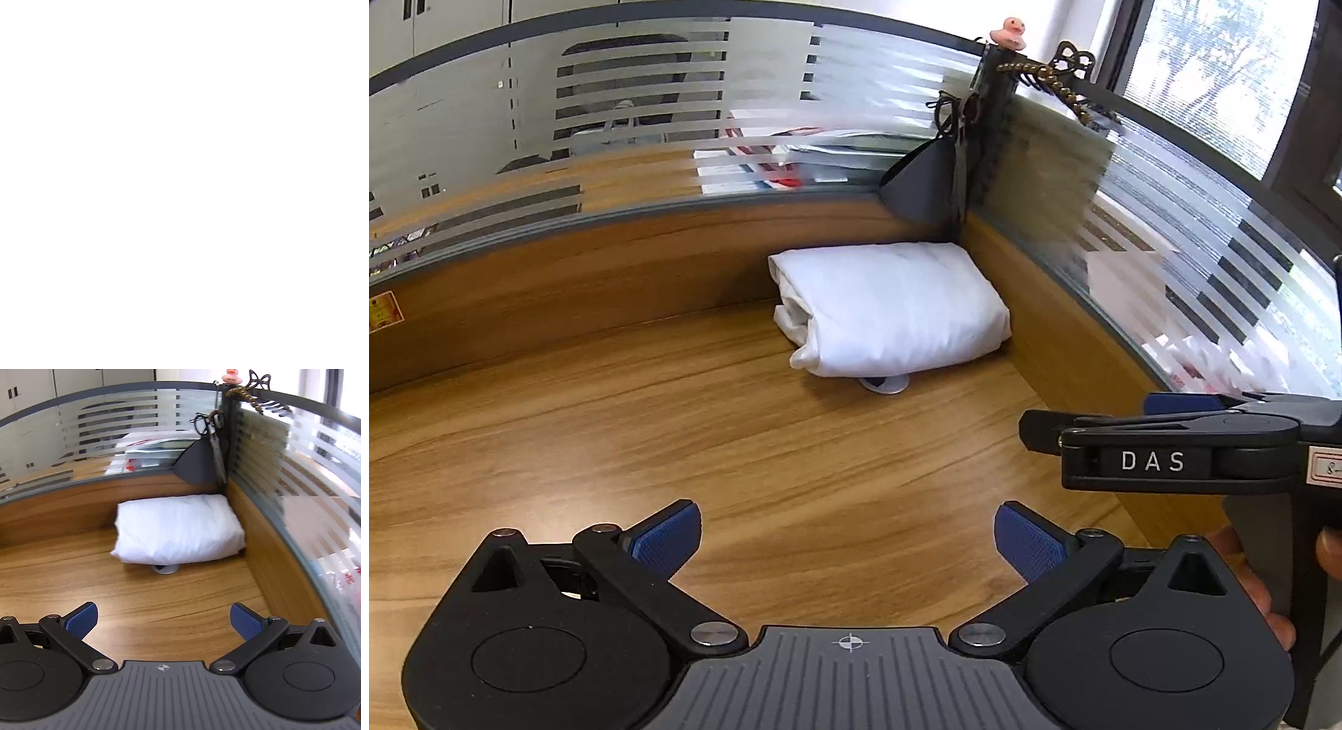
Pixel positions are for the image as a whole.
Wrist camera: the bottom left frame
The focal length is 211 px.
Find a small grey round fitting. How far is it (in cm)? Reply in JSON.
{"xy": [165, 569], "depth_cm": 43.9}
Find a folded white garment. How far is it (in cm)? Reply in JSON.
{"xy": [179, 528], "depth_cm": 43.1}
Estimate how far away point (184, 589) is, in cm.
40.0
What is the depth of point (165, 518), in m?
0.443
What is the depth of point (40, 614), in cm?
37.0
